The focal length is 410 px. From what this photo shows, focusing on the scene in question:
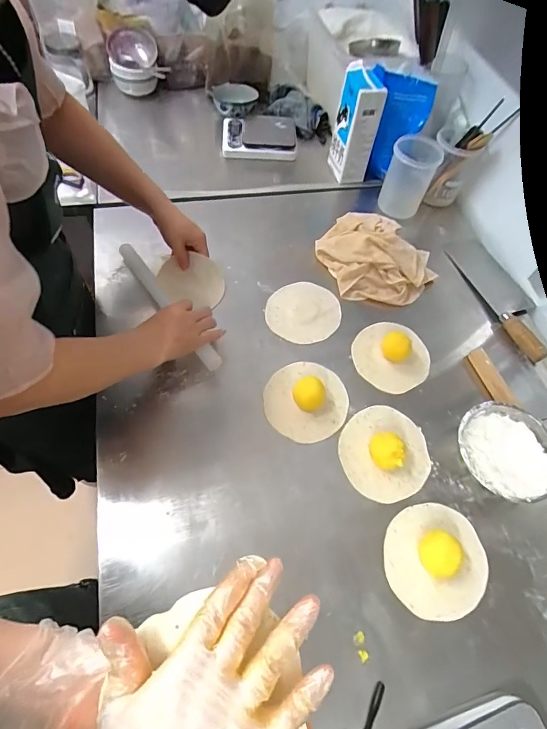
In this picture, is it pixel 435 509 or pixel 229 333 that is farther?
pixel 229 333

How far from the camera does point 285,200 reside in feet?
3.058

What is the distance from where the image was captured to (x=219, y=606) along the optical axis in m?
0.271

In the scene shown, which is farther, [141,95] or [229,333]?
[141,95]

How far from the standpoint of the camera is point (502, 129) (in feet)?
2.592

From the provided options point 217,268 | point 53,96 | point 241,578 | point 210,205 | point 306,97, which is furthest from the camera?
point 306,97

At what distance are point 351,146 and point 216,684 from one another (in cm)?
92.3

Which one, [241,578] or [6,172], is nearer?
[241,578]

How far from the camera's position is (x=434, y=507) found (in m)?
0.586

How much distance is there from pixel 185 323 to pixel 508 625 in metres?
0.592

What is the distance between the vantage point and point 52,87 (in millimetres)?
560

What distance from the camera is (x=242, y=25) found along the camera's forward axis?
973mm

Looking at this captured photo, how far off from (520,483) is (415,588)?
0.708 feet

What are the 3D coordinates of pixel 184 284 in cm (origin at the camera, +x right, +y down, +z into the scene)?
(-16.6, -14.7, 75.9)

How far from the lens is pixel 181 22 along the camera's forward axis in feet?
3.602

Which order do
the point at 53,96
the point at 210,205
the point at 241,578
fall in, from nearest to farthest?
the point at 241,578 < the point at 53,96 < the point at 210,205

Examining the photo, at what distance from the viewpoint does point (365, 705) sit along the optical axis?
467 mm

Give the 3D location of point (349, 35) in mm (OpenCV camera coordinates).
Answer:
(179, -778, 969)

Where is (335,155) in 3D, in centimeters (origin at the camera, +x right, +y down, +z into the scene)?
(13.7, -46.4, 90.9)

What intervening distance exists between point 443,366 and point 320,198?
494mm

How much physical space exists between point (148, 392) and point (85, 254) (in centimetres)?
45.6

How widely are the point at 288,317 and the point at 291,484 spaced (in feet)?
0.970

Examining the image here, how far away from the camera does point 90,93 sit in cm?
105.2
